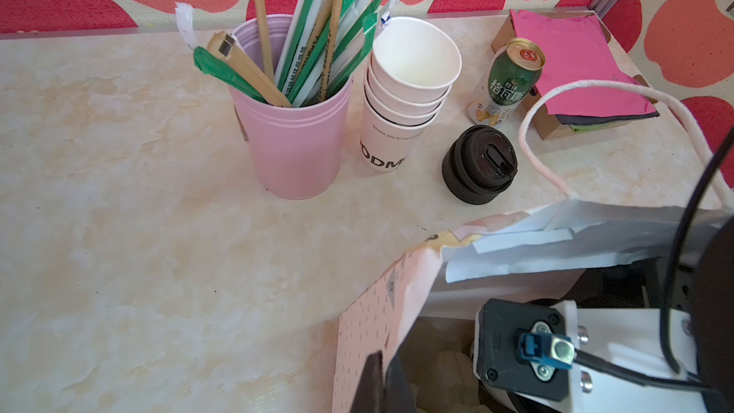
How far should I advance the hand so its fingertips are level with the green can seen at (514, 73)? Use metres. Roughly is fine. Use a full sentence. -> Moving straight along its axis, the tool tip reaches the level of the green can seen at (514, 73) after 0.35 m.
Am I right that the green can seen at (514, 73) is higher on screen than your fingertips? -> Yes.
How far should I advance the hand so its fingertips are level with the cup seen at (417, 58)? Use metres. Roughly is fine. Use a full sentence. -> Moving straight along its axis, the tool tip reaches the level of the cup seen at (417, 58) after 0.29 m.
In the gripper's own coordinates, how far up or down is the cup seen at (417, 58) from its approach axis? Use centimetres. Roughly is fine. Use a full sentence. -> The up/down offset of the cup seen at (417, 58) from the tool axis, in gripper coordinates, is 6 cm up.
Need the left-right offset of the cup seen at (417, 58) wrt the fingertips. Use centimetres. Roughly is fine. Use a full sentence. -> Seen from the wrist camera, the cup seen at (417, 58) is offset from the fingertips by 4 cm right.
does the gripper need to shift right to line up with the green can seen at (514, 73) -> yes
